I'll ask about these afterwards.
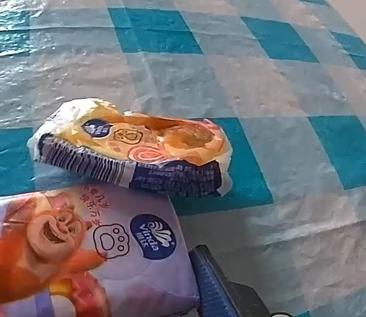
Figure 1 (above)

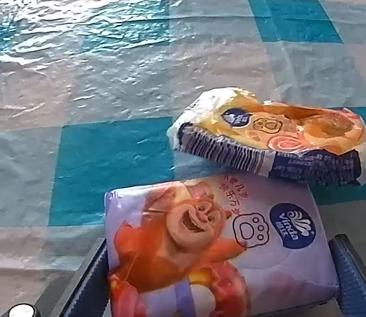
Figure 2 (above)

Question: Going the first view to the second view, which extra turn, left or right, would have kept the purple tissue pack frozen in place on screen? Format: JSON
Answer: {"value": "right"}

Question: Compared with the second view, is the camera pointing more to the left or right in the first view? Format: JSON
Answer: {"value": "right"}

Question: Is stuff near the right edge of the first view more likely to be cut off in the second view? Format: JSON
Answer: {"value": "yes"}

